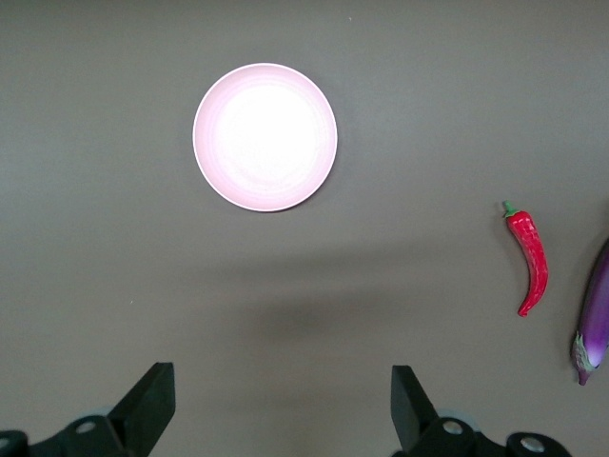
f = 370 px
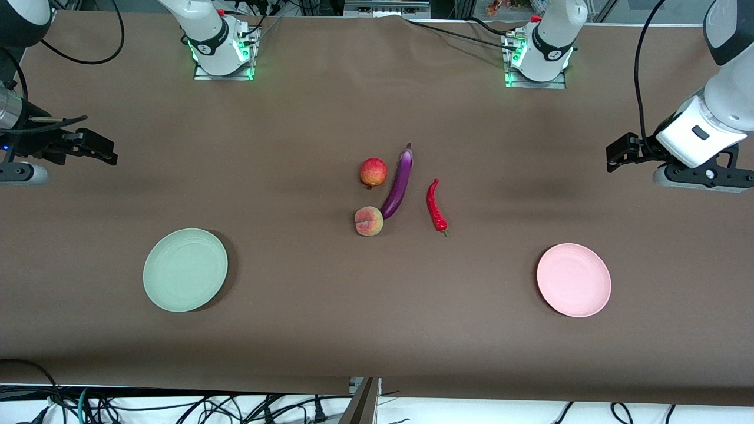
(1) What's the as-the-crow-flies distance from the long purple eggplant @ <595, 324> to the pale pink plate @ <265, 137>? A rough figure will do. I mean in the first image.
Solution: 21 in
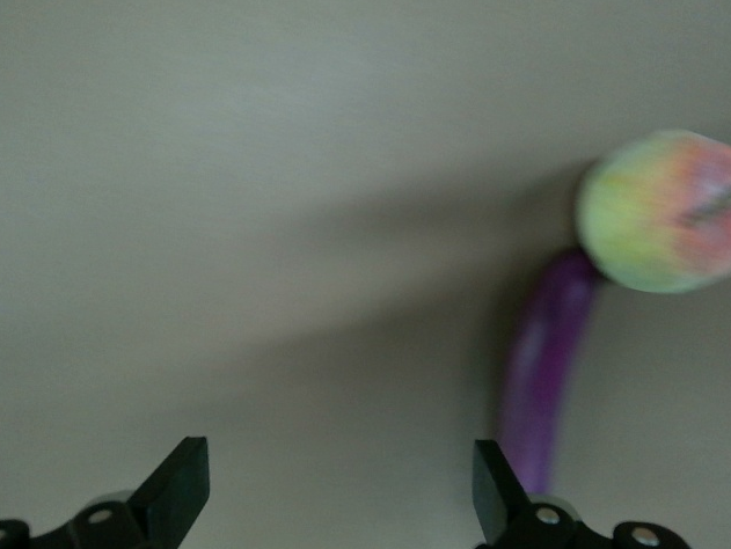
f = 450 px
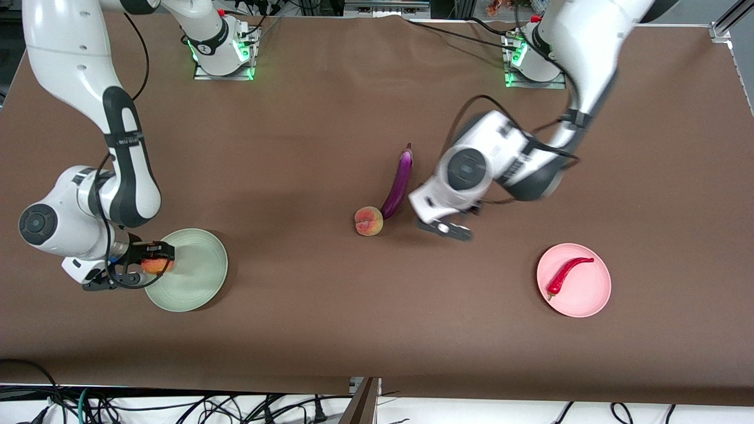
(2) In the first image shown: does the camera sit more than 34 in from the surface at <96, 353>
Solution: no
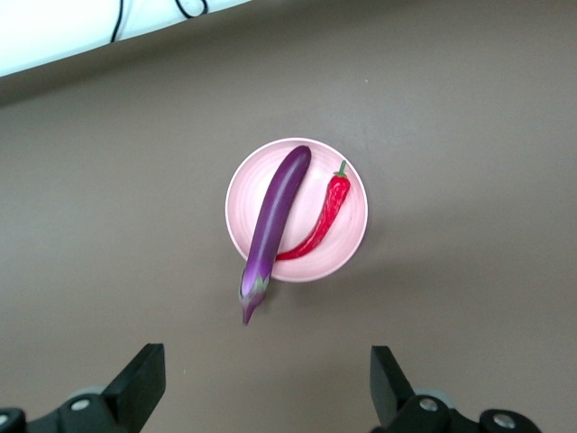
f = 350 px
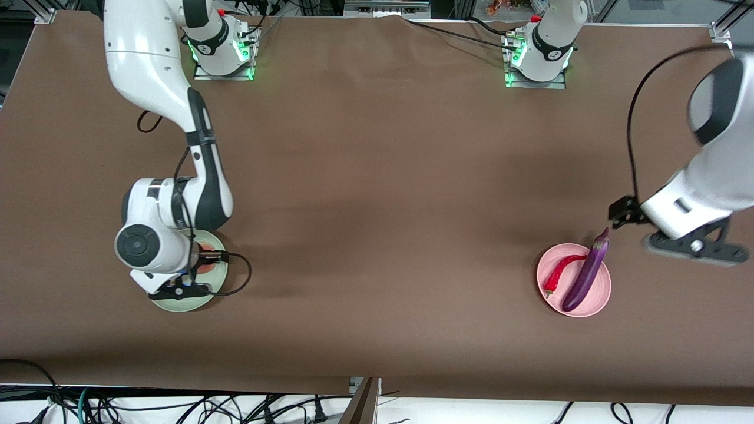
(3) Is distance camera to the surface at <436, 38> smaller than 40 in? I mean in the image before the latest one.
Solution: yes
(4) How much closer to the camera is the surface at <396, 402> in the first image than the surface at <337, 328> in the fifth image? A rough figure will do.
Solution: 15 in
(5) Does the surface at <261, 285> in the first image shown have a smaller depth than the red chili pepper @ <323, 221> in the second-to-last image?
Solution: no
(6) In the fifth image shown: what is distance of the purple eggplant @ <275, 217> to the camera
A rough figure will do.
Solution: 18 in
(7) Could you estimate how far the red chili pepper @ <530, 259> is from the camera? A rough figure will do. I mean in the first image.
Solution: 21 in
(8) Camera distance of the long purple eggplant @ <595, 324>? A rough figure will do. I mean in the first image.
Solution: 21 in
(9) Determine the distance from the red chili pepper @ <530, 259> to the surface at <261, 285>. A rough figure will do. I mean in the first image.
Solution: 15 in
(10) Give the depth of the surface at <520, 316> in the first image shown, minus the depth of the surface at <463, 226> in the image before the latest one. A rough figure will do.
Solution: 3 in
